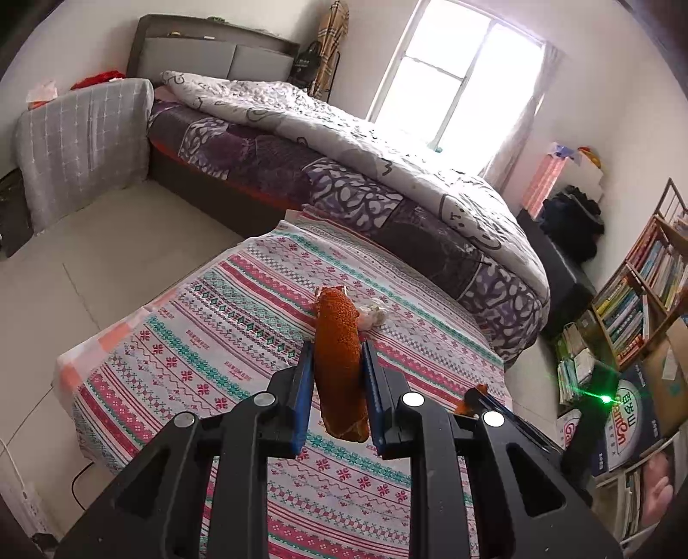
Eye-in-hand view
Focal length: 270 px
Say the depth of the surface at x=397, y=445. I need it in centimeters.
6.4cm
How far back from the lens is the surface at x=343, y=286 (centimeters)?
47.4cm
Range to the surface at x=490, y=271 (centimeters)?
60.3cm
